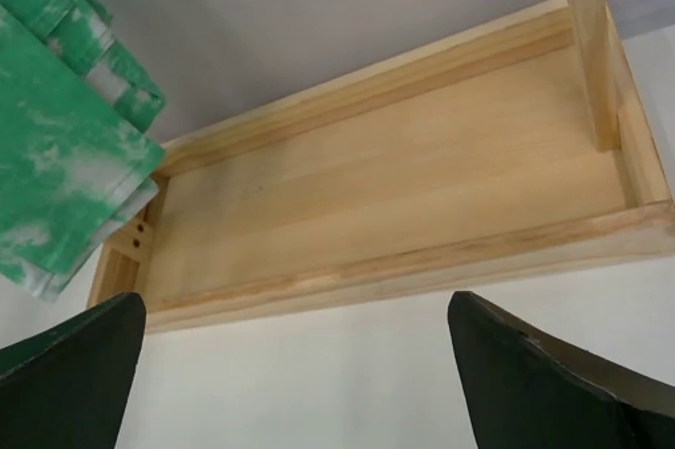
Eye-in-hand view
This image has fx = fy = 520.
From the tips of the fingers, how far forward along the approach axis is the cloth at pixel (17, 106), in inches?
~9.3in
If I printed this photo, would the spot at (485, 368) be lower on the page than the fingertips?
yes
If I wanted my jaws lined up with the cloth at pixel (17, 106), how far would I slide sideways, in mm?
left: 209mm
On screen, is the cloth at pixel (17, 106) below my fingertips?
no
